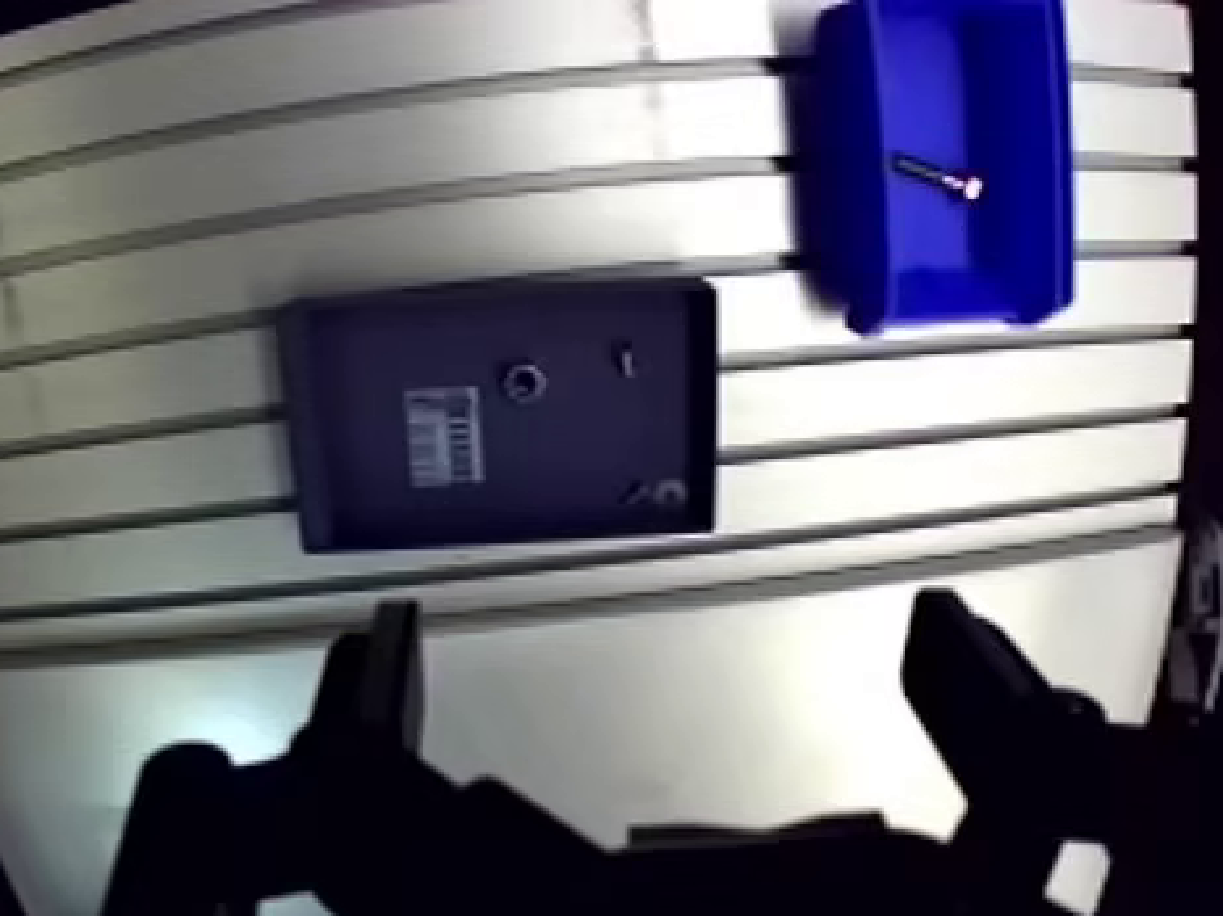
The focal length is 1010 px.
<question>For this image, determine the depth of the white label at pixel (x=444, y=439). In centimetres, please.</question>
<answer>Roughly 51.0 centimetres.</answer>
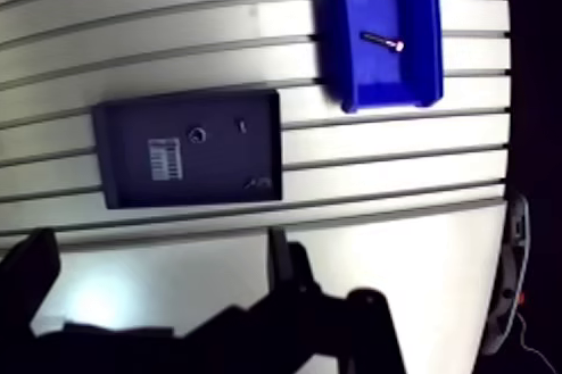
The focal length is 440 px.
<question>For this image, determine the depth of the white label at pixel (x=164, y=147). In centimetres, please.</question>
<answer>Roughly 50.4 centimetres.</answer>
